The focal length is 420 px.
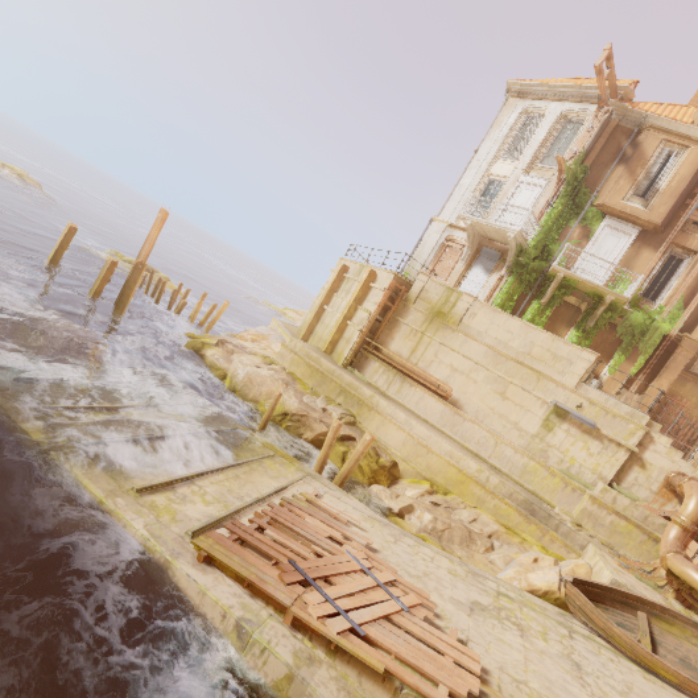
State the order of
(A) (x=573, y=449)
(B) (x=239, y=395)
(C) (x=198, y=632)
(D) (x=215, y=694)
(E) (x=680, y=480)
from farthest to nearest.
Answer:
(B) (x=239, y=395) > (A) (x=573, y=449) > (E) (x=680, y=480) > (C) (x=198, y=632) > (D) (x=215, y=694)

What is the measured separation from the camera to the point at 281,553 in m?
8.10

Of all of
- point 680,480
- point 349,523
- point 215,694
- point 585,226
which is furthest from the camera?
point 585,226

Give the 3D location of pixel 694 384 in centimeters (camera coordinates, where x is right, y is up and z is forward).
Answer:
(1662, -182, 2106)

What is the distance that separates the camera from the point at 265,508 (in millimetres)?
10019

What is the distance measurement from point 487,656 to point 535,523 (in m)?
7.32

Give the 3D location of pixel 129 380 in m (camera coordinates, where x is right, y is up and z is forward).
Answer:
(-7.21, -1.08, 13.50)

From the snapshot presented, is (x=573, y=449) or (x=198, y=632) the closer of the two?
(x=198, y=632)

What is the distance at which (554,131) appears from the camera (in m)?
23.9

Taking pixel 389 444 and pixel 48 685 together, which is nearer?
pixel 48 685

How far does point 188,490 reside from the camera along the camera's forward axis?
9.21m

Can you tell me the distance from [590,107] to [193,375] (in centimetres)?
2372

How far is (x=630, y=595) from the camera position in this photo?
10.4m

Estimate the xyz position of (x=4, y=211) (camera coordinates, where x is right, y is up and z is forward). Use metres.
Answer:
(-24.99, 9.83, 30.21)

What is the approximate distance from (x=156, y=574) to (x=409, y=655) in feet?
14.7

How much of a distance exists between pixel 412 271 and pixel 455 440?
12097 millimetres

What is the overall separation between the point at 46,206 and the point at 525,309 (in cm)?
4415

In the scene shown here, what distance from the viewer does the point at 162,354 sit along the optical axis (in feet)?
65.9

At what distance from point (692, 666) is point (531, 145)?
23386mm

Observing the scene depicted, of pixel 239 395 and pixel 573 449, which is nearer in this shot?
pixel 573 449

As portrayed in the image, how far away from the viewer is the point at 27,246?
2491cm

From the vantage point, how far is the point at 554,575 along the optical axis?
11644mm

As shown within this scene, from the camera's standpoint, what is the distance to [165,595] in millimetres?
6823
